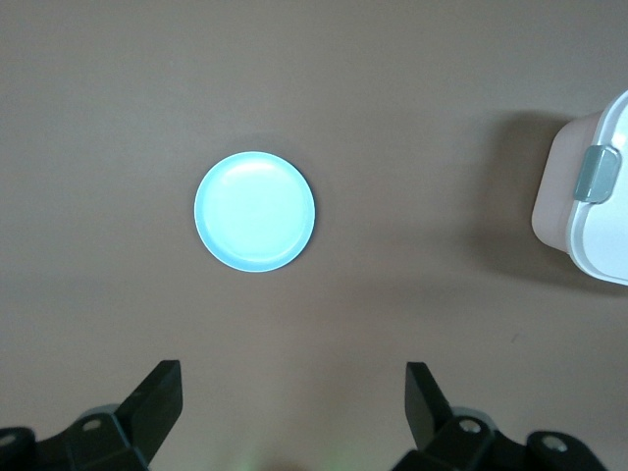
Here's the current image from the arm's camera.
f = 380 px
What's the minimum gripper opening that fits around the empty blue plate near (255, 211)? 18.8 centimeters
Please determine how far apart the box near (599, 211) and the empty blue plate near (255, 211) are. 45.4 centimeters
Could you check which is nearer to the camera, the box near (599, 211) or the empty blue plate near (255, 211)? the box
